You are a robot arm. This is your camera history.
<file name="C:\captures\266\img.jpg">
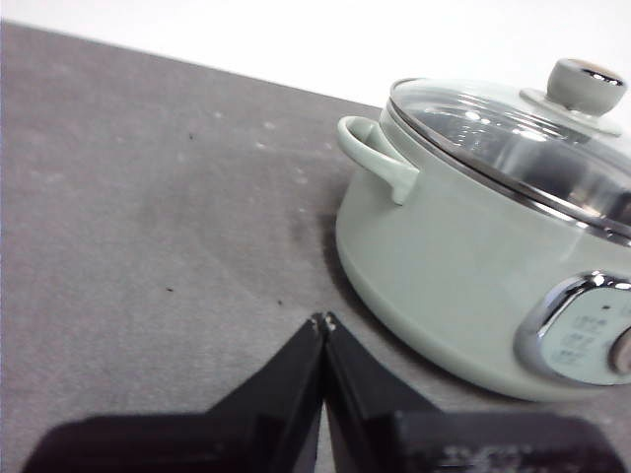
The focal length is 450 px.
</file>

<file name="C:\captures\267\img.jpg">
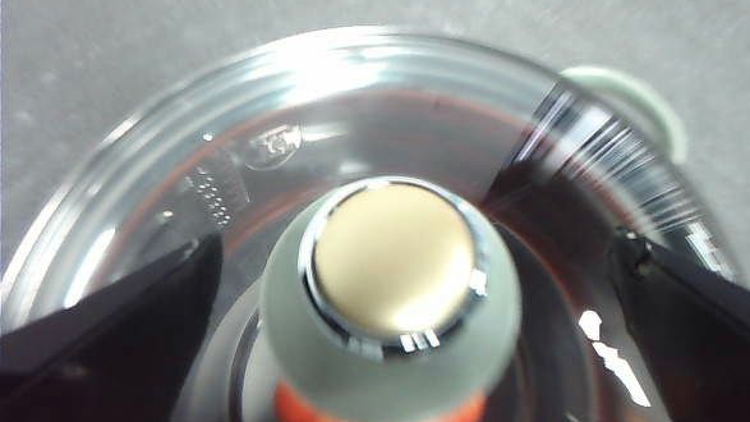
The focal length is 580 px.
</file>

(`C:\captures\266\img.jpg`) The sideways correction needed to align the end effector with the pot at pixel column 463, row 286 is 8 centimeters right.
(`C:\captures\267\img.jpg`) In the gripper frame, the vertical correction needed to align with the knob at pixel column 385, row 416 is 4 centimeters down.
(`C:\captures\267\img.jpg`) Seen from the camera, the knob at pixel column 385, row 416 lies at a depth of 14 centimeters.
